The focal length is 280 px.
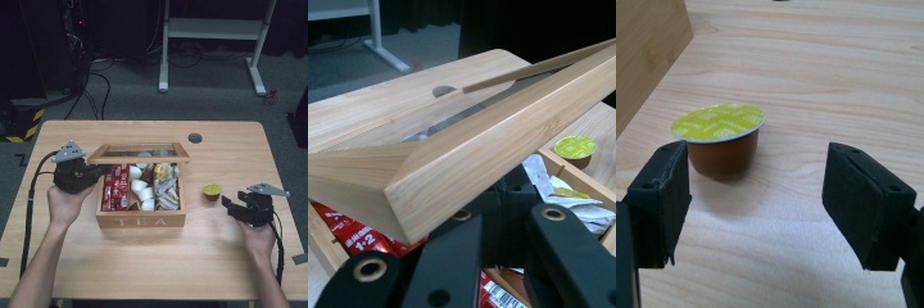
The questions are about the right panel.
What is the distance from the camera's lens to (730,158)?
5.68 inches

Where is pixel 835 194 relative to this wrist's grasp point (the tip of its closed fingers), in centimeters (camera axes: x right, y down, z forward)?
(2.6, 0.6, -2.3)

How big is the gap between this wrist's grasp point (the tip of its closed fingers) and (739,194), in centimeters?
5.8

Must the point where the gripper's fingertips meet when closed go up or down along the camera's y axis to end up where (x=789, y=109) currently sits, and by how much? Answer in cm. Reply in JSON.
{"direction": "up", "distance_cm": 3.9}

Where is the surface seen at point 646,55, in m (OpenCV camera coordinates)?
(-0.098, -0.078, 0.210)

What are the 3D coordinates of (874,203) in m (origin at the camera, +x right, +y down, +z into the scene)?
(0.025, 0.012, 0.072)

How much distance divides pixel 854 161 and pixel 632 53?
0.18 m

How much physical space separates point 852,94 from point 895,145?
0.05 meters

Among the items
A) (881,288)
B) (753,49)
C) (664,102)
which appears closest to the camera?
(881,288)

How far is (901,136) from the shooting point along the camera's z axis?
0.19 metres

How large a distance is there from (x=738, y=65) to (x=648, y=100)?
0.268 feet

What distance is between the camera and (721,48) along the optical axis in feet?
0.84

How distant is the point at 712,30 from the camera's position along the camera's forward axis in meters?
0.28

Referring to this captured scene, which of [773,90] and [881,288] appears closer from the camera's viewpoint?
[881,288]

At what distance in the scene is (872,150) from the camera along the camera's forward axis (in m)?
0.18

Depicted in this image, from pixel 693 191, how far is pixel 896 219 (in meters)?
0.12

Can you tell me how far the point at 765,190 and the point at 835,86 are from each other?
101 millimetres

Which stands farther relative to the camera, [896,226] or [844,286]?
[844,286]

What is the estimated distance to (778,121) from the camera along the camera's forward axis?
7.85 inches

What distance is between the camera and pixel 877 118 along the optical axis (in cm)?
19.7

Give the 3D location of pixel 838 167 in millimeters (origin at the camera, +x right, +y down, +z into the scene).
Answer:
(20, 4, 86)

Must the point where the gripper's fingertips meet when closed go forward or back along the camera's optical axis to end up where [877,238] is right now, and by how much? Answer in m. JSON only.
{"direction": "back", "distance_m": 0.041}

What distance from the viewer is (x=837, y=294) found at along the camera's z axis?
0.13m

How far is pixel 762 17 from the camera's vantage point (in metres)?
0.28

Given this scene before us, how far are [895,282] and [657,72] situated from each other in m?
0.22

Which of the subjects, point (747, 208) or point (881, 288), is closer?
point (881, 288)

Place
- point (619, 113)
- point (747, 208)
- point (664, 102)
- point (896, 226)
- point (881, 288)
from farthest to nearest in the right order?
point (664, 102) → point (619, 113) → point (747, 208) → point (881, 288) → point (896, 226)
